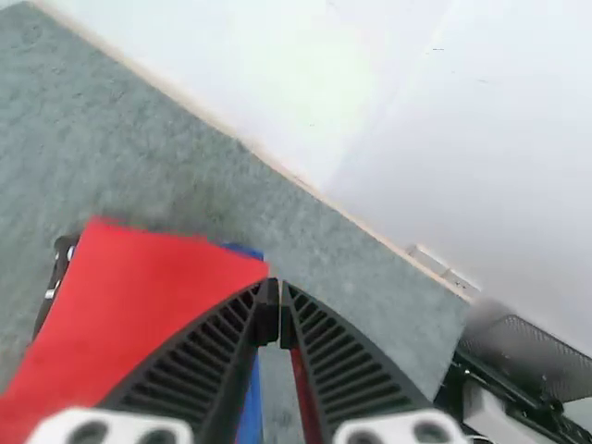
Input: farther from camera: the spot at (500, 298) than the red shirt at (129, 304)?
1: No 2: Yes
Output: 2
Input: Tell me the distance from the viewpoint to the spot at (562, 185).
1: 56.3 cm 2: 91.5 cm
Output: 1
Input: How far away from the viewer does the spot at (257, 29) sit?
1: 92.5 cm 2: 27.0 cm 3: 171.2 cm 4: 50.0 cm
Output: 4
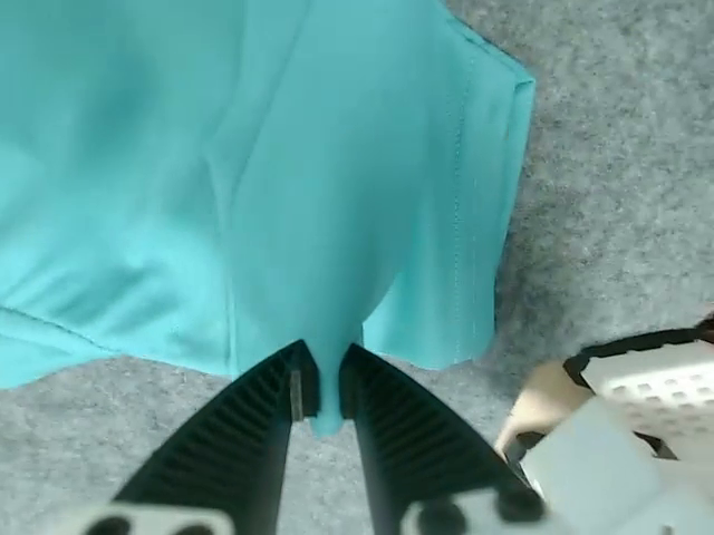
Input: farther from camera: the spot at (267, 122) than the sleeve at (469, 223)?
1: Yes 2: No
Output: 2
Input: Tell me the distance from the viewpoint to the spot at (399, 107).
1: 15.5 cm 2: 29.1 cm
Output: 1
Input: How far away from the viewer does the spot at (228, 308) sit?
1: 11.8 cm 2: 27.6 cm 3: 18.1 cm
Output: 3
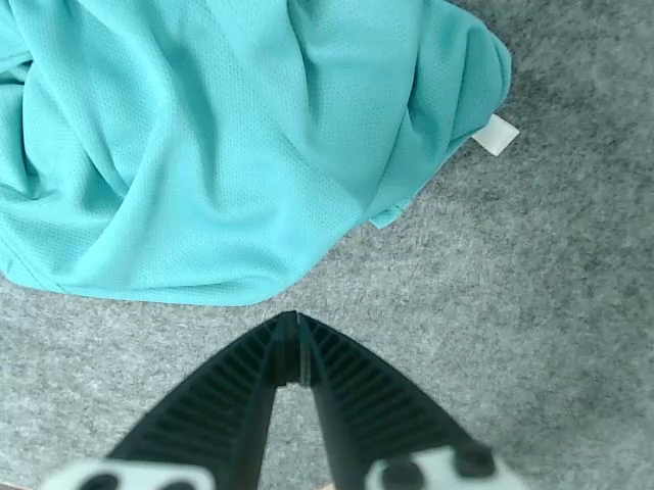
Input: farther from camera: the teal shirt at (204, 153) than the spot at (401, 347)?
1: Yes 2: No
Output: 2
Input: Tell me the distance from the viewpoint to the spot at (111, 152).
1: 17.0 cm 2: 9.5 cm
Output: 1
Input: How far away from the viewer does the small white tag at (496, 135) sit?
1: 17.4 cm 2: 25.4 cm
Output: 1
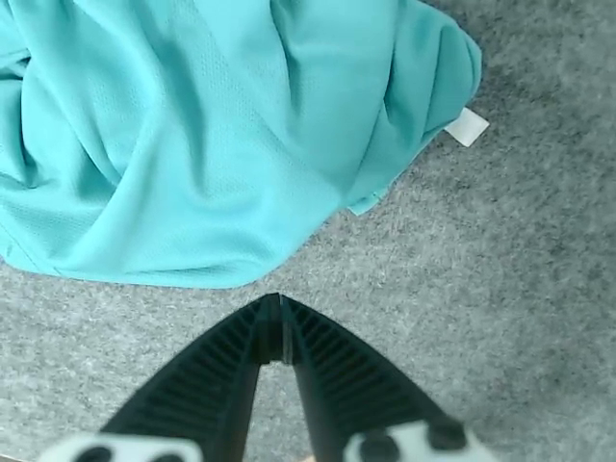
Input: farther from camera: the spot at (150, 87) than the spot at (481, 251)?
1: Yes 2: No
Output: 2
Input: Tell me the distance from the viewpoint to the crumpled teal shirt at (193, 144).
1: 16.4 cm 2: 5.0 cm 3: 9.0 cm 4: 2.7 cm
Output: 1
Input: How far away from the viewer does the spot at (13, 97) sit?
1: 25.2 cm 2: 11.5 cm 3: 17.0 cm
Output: 3
